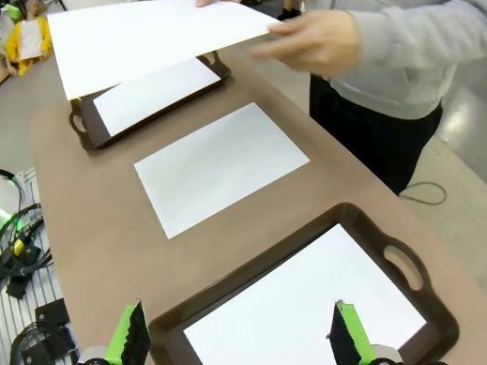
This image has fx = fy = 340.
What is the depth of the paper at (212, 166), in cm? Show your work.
True size ≈ 29.1 cm
Edge pixels: (151, 201), (280, 130)
Size in the image = sqrt((280 - 151)^2 + (201 - 130)^2) = 147 px
Distance = focal length * true size / size in the image = 340 * 29.1 / 147 = 67.3 cm
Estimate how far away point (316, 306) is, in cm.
47.6
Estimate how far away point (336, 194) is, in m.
0.573
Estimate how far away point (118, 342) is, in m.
0.108
